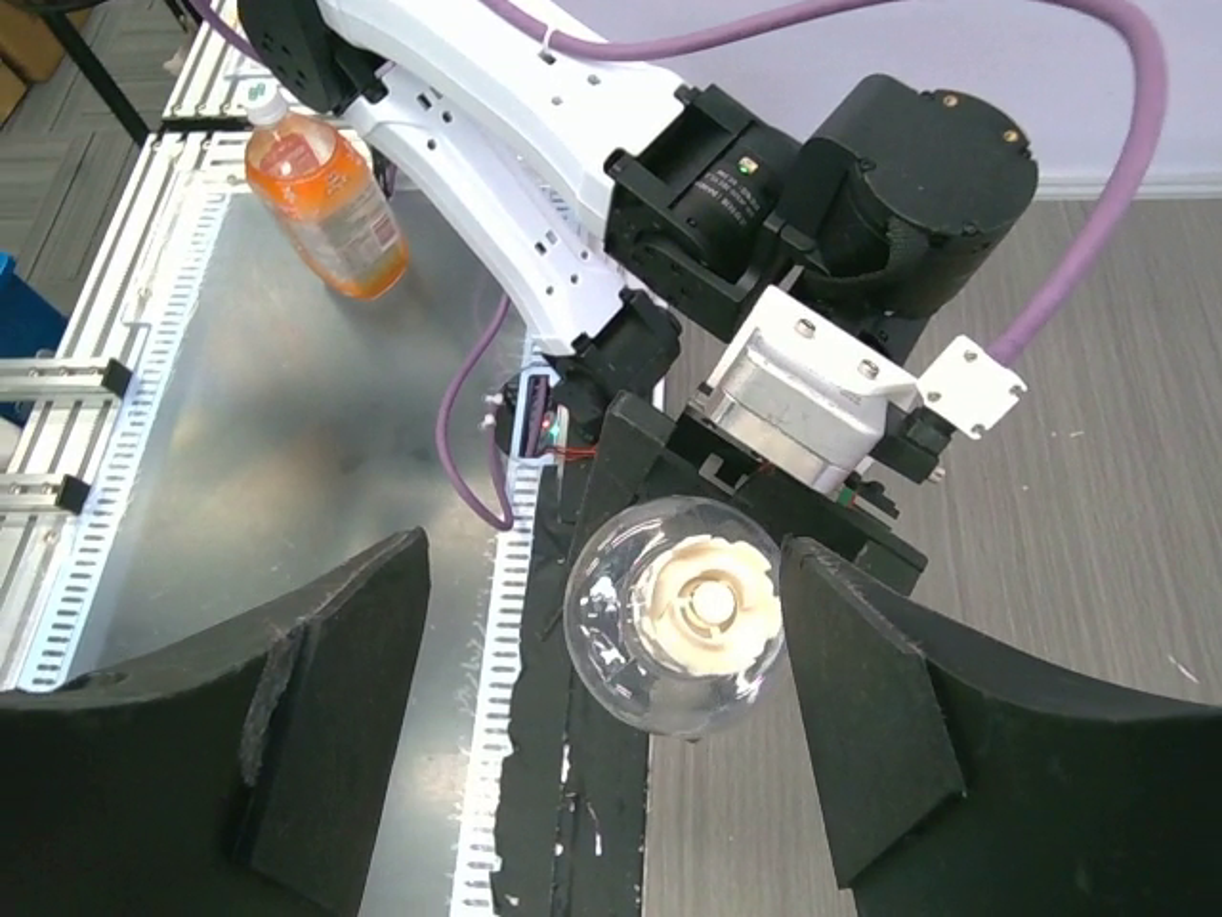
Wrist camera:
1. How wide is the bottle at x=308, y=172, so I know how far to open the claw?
8.3 centimeters
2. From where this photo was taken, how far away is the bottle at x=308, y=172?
58.0 centimeters
